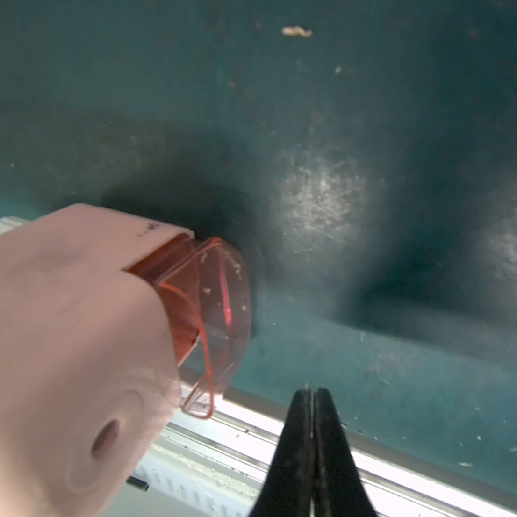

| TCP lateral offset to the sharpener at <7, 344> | 6.4 cm left |
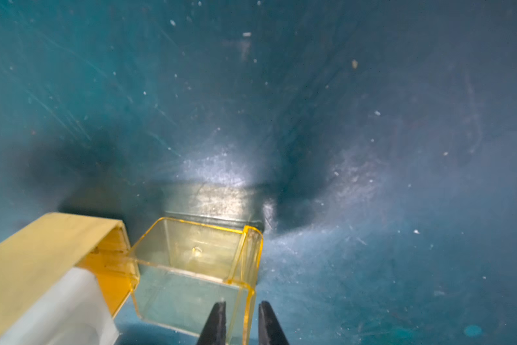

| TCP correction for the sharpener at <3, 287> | 10.2 cm left / 1.0 cm up |
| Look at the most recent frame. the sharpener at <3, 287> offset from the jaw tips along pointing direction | 0.5 cm |
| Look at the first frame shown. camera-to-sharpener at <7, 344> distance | 6.8 cm |
